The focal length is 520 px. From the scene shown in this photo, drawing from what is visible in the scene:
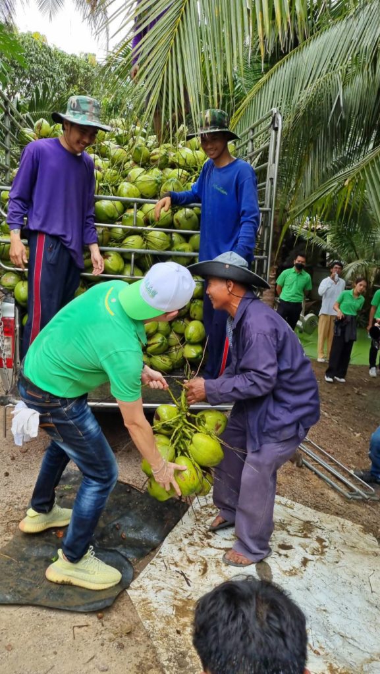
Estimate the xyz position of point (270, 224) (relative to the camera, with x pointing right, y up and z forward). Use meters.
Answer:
(0.66, 0.93, 4.29)

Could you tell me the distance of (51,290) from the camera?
3652mm

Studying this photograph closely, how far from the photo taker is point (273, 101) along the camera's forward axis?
22.9 feet

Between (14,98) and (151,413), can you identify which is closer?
(151,413)

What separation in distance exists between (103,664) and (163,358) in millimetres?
2245

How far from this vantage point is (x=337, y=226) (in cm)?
1066

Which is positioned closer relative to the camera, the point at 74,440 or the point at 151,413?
the point at 74,440

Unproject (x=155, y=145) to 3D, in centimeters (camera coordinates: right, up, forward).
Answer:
(-33, 185, 501)

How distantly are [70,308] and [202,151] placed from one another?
9.68 feet

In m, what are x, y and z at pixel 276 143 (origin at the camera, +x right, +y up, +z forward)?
(0.70, 1.56, 4.19)

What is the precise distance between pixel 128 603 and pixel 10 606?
23.7 inches

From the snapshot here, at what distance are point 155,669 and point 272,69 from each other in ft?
23.4

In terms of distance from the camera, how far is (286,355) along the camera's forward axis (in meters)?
3.06

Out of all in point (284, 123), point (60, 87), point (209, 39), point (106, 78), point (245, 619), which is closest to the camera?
point (245, 619)

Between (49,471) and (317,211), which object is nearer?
(49,471)

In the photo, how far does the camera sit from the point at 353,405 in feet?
25.0

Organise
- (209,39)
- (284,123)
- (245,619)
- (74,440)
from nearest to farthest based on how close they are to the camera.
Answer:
(245,619)
(74,440)
(209,39)
(284,123)

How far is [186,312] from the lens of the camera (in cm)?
432

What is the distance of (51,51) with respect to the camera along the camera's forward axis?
55.9 ft

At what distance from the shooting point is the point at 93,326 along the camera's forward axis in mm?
2408

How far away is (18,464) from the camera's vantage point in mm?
4199

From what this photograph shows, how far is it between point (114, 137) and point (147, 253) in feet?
5.75

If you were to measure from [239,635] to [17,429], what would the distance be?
1.75 meters
